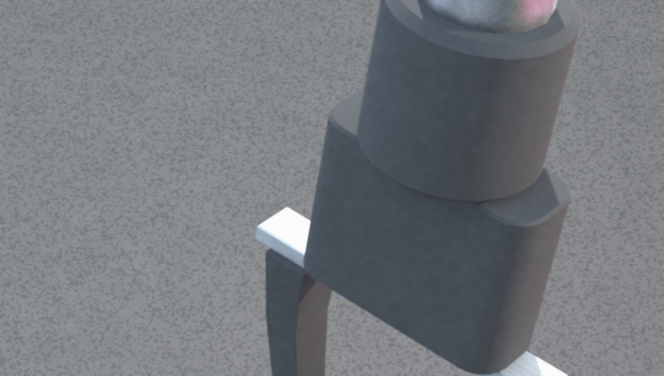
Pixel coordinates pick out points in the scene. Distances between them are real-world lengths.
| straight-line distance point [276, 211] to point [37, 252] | 30.4 cm |
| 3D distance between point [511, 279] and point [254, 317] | 172.0 cm |
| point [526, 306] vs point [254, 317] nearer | point [526, 306] |
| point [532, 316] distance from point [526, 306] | 1.0 cm |
